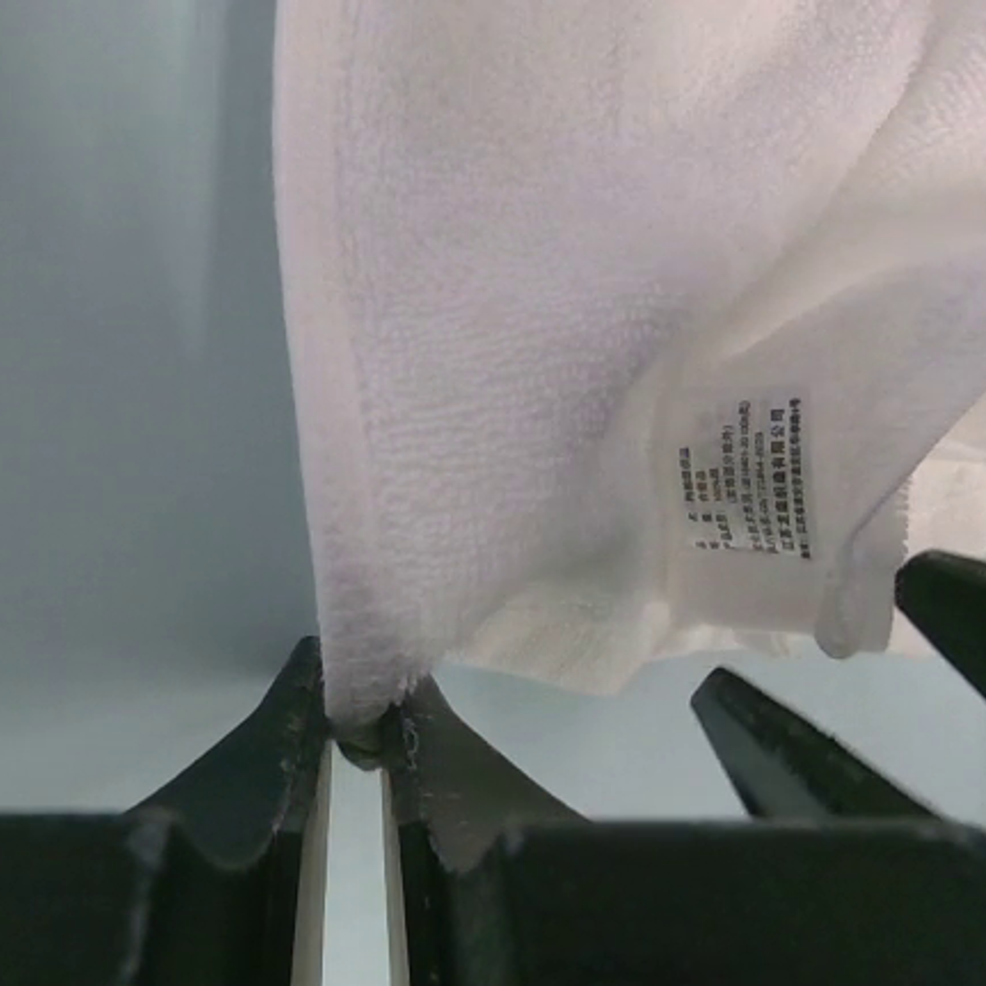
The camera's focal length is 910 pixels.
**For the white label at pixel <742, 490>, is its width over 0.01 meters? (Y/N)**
Y

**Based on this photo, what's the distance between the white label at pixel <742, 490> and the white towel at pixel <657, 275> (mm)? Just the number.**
43

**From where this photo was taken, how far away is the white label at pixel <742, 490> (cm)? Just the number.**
16.4

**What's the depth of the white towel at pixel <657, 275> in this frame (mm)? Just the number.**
149

